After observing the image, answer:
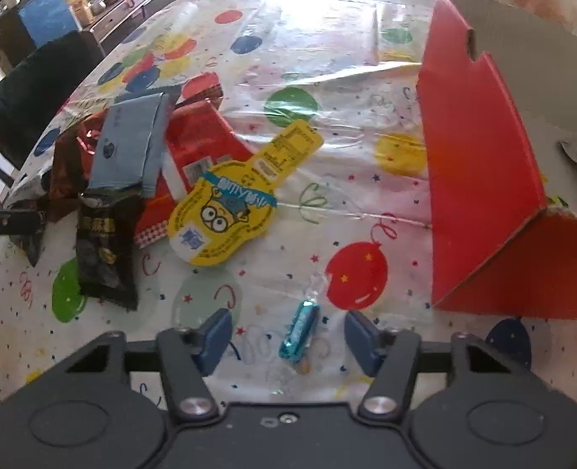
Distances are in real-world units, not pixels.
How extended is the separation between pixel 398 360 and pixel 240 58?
326 millimetres

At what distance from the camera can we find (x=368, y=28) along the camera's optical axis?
0.314m

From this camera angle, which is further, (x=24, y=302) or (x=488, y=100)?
(x=24, y=302)

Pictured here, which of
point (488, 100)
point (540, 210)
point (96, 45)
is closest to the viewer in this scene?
point (540, 210)

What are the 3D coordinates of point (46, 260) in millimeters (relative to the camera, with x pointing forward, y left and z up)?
(205, 204, -20)

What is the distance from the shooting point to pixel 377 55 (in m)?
0.282

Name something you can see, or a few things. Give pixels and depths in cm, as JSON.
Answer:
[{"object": "red cardboard box", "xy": [477, 158], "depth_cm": 12.1}, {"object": "small blue-wrapped candy", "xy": [301, 331], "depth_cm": 15.5}]

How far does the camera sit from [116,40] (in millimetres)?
1984

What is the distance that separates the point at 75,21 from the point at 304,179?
8.091 ft

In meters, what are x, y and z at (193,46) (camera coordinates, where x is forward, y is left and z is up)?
(0.329, 0.119, 0.237)

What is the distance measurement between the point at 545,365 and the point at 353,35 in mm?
369

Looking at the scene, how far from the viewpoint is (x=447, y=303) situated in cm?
15.1

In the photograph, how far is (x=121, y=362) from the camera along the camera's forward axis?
0.068 meters

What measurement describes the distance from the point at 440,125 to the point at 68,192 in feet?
0.893

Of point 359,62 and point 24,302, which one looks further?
point 359,62

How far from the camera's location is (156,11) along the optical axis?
2.334 metres

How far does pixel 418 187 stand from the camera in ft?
0.660

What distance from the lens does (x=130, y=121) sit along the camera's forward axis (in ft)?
0.620
